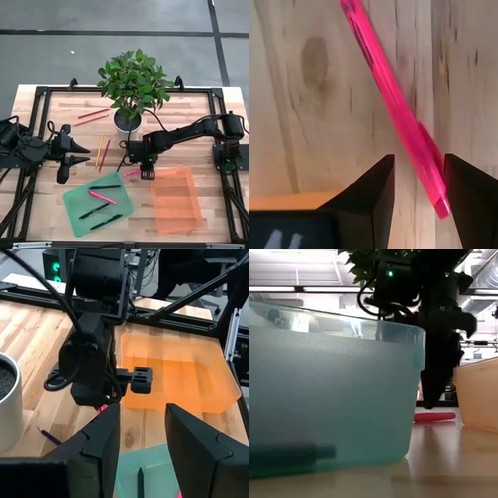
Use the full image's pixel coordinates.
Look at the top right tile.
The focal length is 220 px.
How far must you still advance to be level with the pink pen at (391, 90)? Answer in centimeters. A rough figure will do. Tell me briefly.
2 cm in the pointing direction.
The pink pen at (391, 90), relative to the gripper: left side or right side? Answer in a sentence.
I'm going with left.
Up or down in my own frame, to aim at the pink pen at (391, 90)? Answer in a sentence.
Head up to aim at the pink pen at (391, 90).
